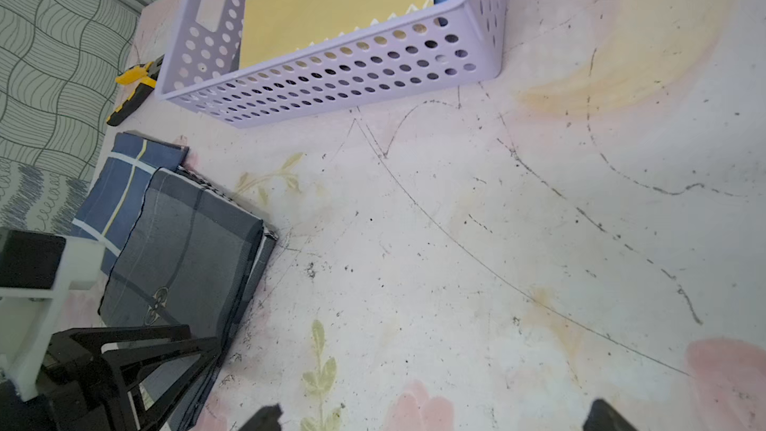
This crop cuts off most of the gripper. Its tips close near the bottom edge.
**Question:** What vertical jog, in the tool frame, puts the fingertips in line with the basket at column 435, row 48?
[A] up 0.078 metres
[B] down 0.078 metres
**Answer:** A

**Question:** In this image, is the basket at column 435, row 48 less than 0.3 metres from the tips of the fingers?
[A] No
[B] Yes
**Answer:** B

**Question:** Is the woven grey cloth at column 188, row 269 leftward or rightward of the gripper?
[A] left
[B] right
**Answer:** A

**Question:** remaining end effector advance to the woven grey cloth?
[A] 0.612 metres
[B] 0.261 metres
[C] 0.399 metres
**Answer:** B

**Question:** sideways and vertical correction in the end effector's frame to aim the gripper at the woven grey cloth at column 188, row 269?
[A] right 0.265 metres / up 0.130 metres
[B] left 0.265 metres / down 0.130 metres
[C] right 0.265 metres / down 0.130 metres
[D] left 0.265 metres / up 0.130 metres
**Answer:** B

